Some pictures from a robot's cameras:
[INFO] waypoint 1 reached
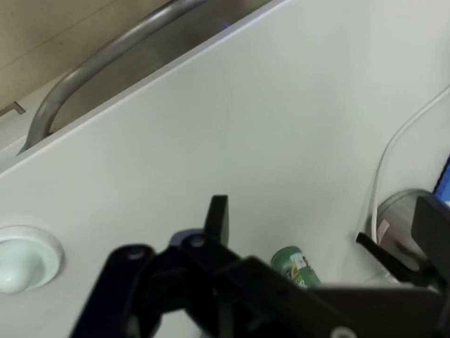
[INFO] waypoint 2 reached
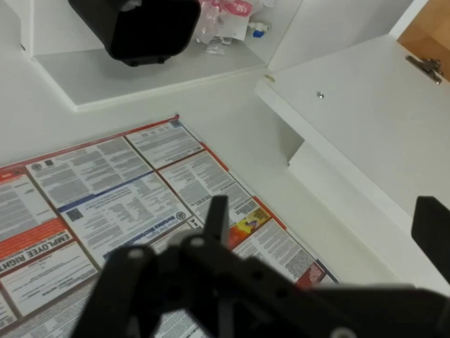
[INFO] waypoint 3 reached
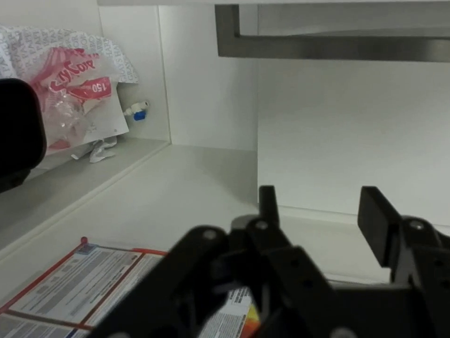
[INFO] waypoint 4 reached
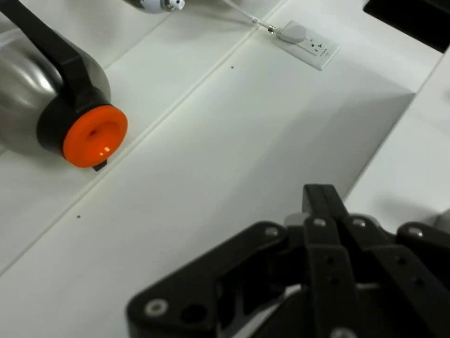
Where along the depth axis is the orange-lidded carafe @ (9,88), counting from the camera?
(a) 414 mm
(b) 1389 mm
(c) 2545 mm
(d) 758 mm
a
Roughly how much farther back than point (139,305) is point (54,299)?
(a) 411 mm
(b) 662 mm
a
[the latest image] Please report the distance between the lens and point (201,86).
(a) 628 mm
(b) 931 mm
a
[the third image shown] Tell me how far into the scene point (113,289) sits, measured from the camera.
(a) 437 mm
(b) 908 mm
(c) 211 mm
a
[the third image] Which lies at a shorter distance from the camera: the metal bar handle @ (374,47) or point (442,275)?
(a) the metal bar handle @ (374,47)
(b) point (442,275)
b
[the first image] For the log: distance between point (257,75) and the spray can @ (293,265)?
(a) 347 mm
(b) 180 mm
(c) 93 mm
a
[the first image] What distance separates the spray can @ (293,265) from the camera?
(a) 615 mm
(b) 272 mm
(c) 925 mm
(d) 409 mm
a
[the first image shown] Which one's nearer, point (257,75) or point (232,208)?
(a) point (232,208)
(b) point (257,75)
b
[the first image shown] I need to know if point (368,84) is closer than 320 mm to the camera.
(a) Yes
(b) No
b
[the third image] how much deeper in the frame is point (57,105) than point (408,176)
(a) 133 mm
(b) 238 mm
a
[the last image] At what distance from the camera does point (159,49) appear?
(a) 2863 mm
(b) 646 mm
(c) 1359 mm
b
